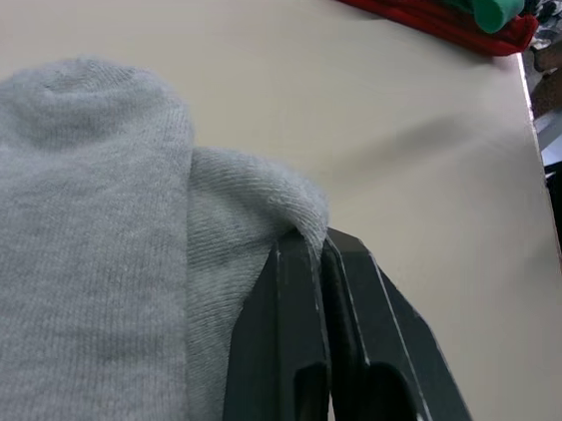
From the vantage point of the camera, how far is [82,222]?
8.3 centimetres

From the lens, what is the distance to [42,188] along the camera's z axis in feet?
0.294

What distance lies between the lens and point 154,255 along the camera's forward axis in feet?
0.264

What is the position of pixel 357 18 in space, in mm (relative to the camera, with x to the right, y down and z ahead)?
(57, -142, 290)

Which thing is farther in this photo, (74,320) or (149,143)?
(149,143)

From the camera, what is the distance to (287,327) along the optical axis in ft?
0.197

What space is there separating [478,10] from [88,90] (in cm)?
29.0

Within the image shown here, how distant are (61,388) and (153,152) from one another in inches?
2.24

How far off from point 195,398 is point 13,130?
8.7cm

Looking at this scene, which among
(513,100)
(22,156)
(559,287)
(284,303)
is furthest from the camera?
(513,100)

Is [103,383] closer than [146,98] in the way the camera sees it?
Yes

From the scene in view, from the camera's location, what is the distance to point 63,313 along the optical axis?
2.79 inches

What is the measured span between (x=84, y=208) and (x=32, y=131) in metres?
0.035

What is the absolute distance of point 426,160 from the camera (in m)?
0.196

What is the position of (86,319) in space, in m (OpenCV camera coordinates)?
(-0.036, 0.020, 0.070)

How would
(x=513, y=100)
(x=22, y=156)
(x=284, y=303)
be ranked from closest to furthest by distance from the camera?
(x=284, y=303) < (x=22, y=156) < (x=513, y=100)

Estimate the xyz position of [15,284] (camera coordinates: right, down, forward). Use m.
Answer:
(-0.051, 0.014, 0.073)

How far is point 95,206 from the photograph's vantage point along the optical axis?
8.7cm

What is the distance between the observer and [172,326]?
0.073m

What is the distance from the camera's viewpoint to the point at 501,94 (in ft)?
0.939

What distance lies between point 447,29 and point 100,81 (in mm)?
277

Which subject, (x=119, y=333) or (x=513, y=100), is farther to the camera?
(x=513, y=100)
